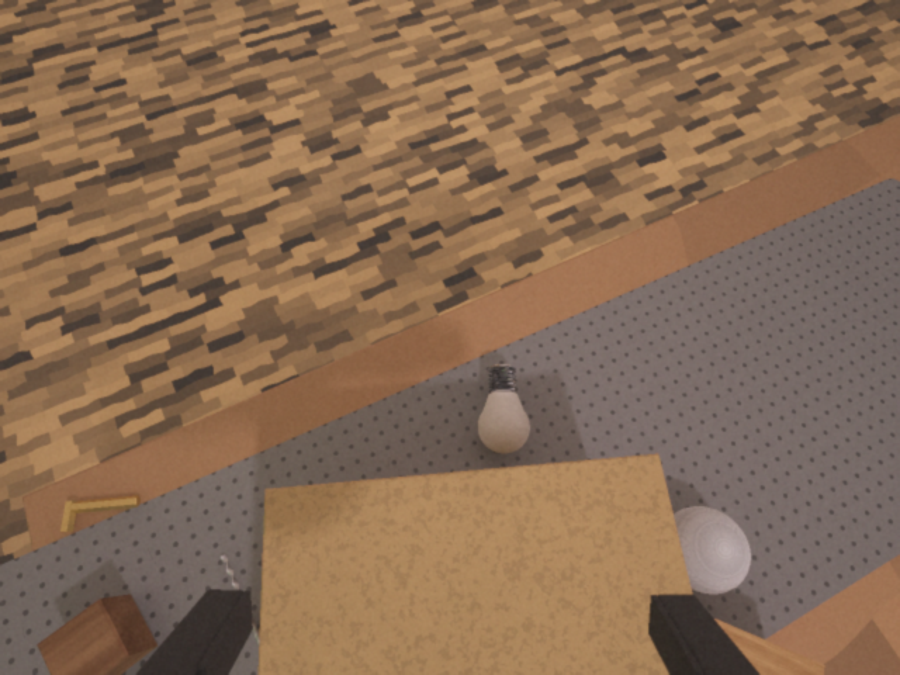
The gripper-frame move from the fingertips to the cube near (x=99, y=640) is 16.2 cm to the left, 9.0 cm down and 10.1 cm forward.
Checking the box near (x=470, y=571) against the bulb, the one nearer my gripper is the box.
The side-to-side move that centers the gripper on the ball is 12.8 cm to the right.
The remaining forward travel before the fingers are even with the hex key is 15.3 cm.
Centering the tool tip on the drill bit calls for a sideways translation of 11.3 cm to the left.
